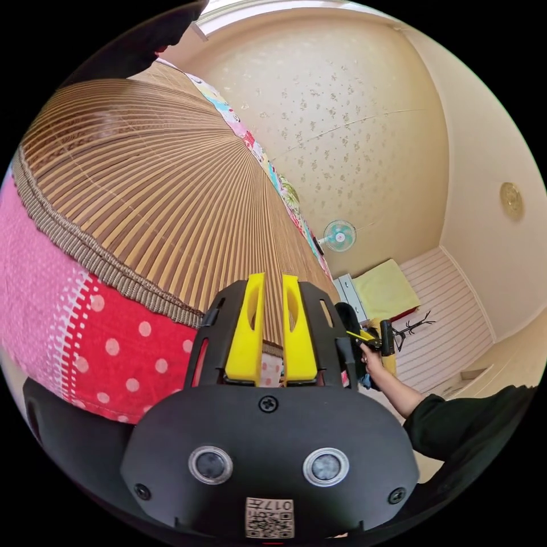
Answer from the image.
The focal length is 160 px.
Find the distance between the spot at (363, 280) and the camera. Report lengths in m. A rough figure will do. About 2.6 m.
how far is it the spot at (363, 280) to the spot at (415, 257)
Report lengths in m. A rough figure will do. About 1.4 m.
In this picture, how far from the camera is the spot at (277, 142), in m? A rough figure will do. About 1.2 m.
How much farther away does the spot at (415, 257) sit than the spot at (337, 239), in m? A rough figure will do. About 0.8 m.
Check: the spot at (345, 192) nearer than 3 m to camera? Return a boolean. True
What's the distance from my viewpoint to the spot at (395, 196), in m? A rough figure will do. About 1.7 m.
